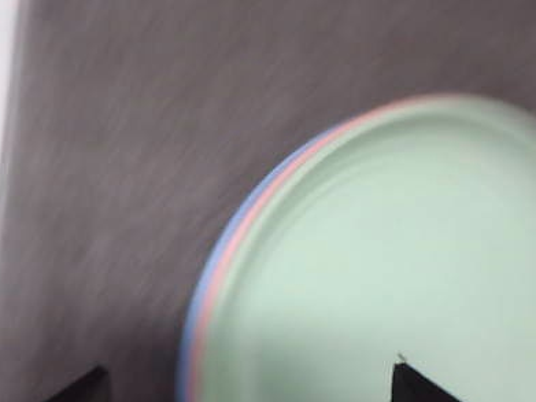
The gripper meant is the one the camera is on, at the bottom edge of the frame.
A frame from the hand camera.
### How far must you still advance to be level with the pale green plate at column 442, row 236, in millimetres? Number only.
160

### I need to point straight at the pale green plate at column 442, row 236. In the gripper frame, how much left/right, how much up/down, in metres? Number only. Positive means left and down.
-0.087, 0.030

